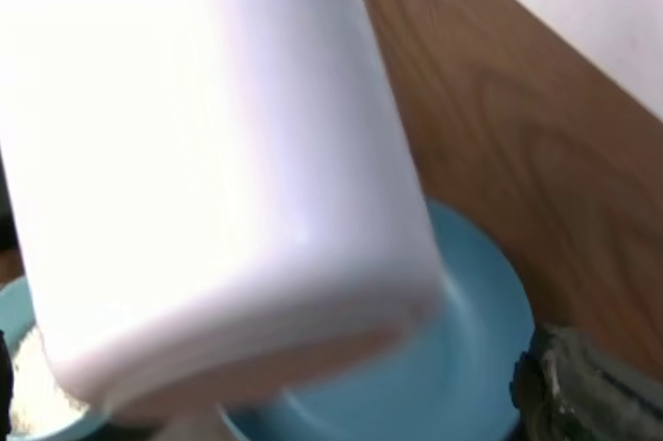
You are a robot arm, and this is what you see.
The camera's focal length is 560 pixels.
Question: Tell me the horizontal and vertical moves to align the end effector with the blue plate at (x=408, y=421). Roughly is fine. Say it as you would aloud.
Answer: ninety-three millimetres to the right, then two hundred twelve millimetres down

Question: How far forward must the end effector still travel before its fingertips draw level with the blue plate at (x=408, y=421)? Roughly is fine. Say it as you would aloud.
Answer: one hundred seventy-eight millimetres

